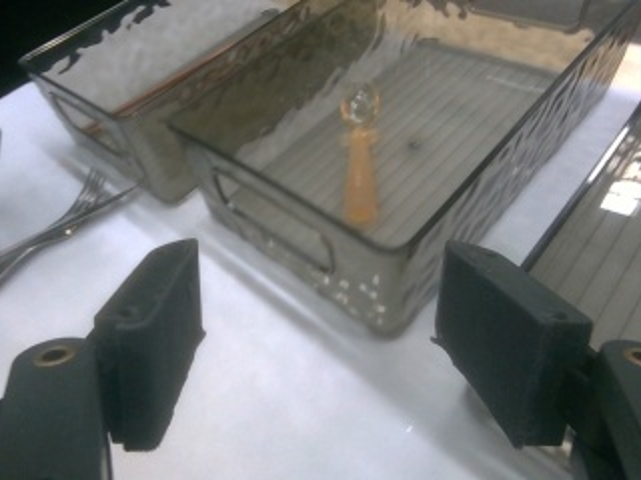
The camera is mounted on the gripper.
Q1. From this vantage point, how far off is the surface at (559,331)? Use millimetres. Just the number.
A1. 70

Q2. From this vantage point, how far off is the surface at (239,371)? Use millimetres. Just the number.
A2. 220

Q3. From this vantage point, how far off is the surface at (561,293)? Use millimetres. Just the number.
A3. 229

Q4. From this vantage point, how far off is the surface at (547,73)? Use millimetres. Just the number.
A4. 342

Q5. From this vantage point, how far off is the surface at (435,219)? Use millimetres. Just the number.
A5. 171

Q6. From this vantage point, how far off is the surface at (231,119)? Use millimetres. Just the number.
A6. 265

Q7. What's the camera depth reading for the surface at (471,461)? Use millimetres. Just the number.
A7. 187

